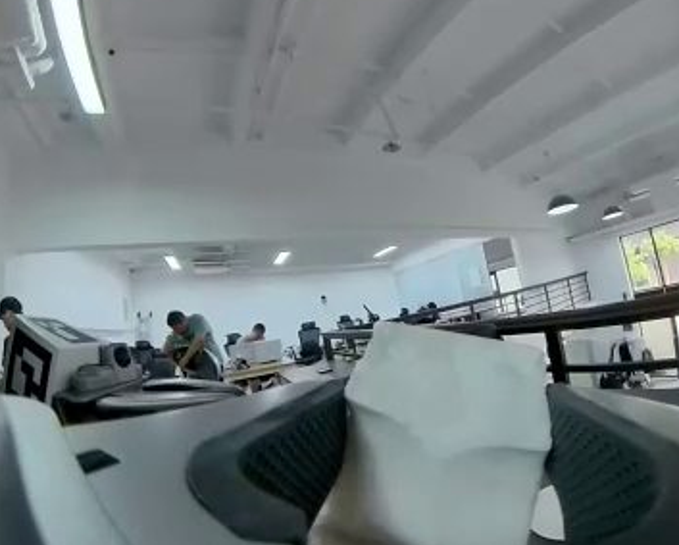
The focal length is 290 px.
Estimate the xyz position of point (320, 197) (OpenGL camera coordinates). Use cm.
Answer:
(-29.1, 102.4, -408.7)

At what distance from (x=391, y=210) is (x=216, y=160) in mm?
2539

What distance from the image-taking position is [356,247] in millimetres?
7672

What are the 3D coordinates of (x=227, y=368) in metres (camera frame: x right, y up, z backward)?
(-1.379, -1.141, -3.631)

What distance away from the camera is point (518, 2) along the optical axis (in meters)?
1.85

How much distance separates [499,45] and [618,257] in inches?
247.67

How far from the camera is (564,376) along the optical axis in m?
0.92

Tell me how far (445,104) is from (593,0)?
241.7cm

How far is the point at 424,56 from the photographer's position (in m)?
2.63

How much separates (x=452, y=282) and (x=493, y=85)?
4352mm

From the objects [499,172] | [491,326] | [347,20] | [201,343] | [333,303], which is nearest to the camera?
[491,326]

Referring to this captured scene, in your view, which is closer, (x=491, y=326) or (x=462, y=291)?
(x=491, y=326)

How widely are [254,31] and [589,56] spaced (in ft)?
12.99

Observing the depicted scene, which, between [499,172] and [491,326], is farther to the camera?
[499,172]

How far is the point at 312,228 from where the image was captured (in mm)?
3995

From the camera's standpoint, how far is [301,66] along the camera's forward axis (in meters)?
2.93

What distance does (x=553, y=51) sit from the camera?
2213 millimetres

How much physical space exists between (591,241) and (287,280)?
8.25 meters

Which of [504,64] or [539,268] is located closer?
[504,64]

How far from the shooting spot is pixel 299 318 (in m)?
8.02

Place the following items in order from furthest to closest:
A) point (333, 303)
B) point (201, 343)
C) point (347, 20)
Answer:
1. point (333, 303)
2. point (201, 343)
3. point (347, 20)

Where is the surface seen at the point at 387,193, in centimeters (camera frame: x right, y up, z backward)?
(71.0, 123.8, -446.3)

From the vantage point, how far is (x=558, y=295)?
5484mm
